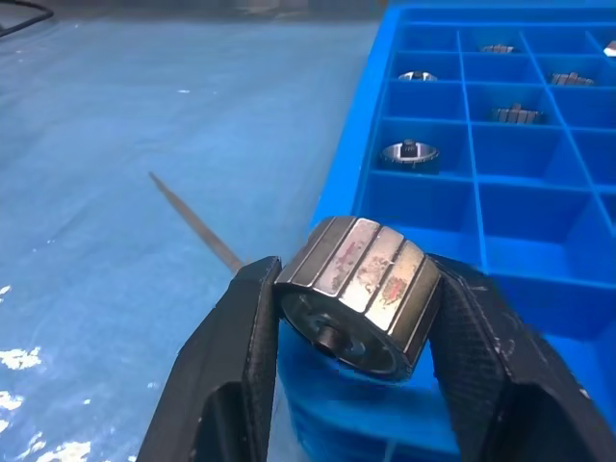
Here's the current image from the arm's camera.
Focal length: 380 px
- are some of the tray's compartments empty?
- yes, several of the compartments have nothing in them.
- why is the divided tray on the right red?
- it's actually blue, not red
- How far is the spot at (362, 293) from where the picture was taken? No need to be exact.
- 3 inches
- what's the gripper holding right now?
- it's holding a shiny metal part with a ridged outside and a hollow end.
